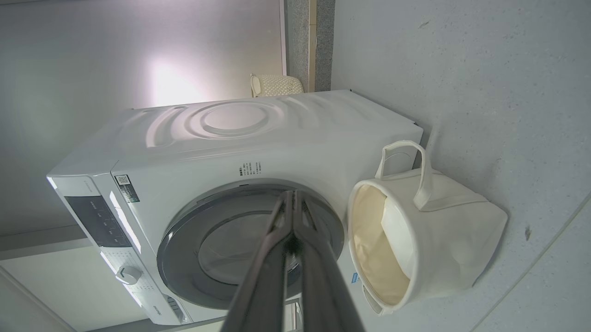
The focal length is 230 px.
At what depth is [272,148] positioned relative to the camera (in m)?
0.440
